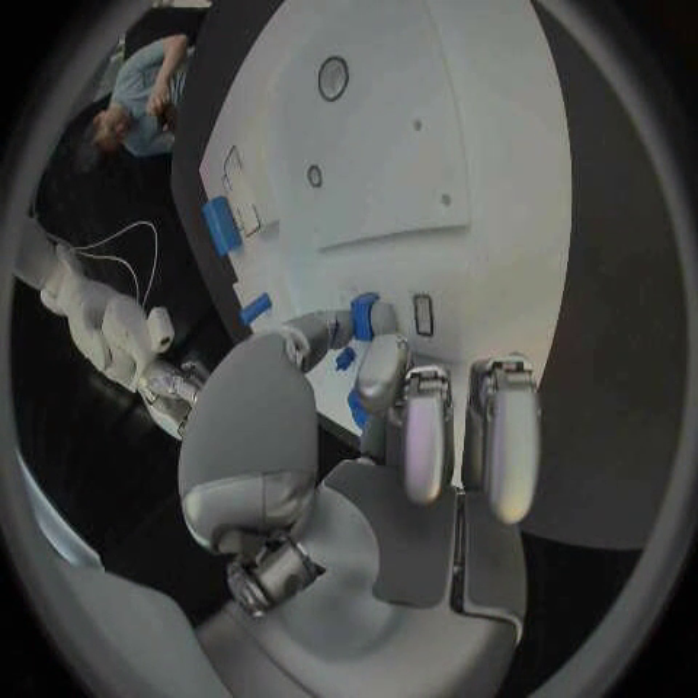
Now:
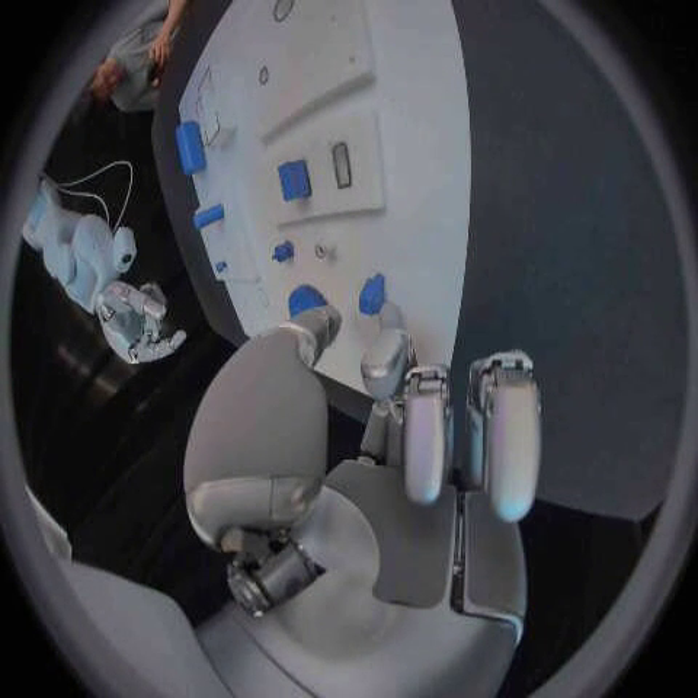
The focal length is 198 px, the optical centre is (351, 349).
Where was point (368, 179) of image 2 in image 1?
[451, 332]
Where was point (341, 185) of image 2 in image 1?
[419, 328]
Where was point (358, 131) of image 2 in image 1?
[444, 280]
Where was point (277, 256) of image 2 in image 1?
[340, 366]
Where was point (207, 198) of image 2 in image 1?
[245, 276]
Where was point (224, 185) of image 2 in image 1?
[267, 273]
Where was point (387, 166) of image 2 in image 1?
[472, 321]
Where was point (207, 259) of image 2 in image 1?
[246, 324]
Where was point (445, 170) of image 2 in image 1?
[528, 335]
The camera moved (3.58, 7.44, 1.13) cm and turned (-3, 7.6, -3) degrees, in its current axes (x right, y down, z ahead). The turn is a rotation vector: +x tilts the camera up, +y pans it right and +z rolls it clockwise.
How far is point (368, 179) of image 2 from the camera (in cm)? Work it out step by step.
Match in image 1: (451, 332)
Lens distortion: too large to triangulate
Depth by eye ≈ 10.8 cm
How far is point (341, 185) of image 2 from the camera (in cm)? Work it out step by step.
Match in image 1: (419, 328)
Lens distortion: too large to triangulate
Depth by eye ≈ 11.8 cm
